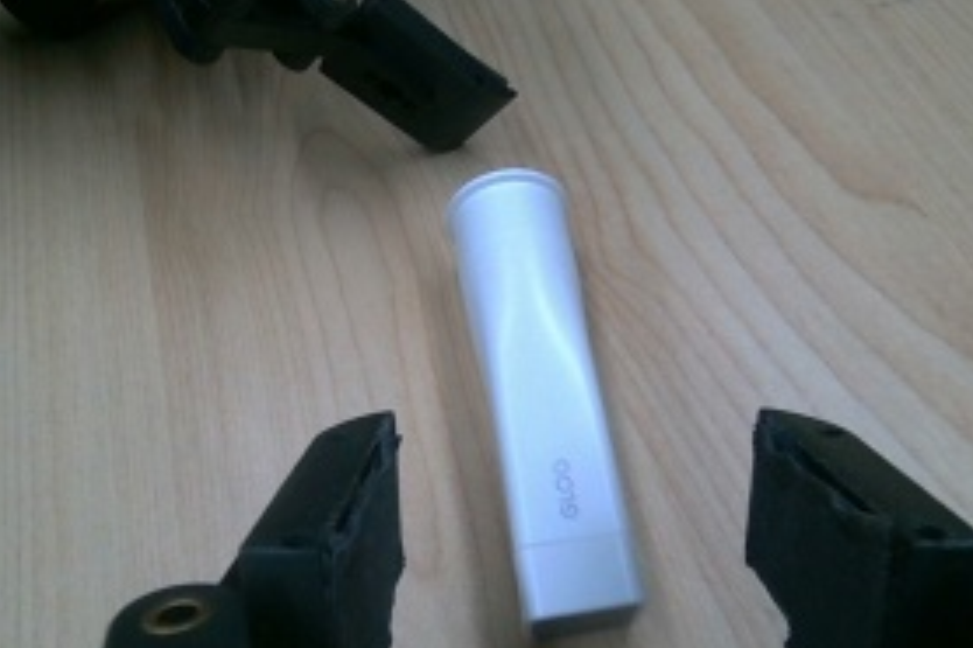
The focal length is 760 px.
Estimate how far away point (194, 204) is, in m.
0.19
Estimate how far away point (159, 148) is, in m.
0.20
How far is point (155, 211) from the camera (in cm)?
18.5
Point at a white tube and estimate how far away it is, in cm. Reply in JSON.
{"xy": [544, 415], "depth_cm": 13.1}
